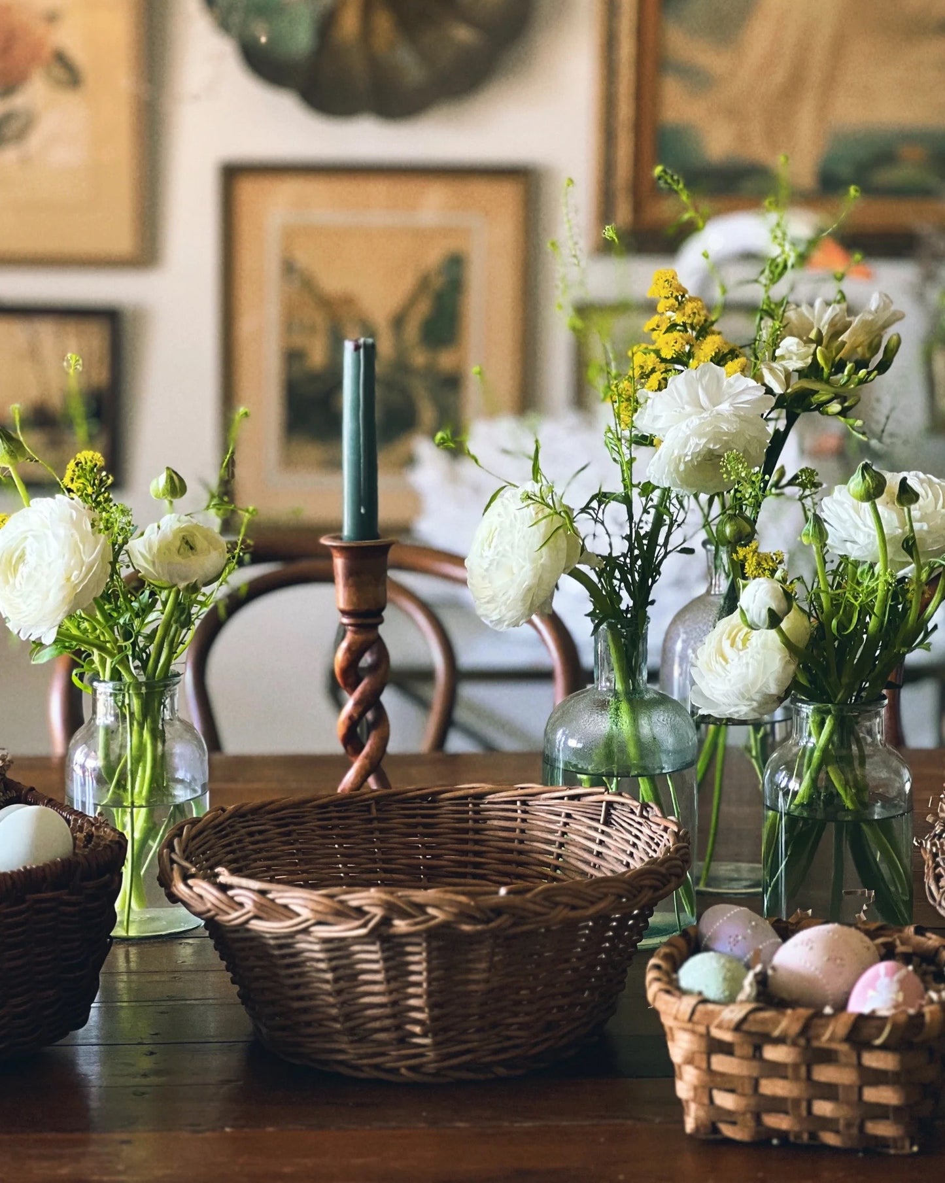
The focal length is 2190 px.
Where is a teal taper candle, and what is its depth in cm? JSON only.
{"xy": [358, 441], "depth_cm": 139.0}
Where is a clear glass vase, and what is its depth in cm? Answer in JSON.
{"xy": [721, 749], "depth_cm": 149.3}
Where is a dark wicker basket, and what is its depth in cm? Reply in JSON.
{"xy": [426, 919], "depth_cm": 113.7}
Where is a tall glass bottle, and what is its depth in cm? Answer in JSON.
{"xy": [628, 749], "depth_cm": 137.4}
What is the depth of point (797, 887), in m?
1.317
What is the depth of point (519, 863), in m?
1.376
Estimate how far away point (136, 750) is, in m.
1.380
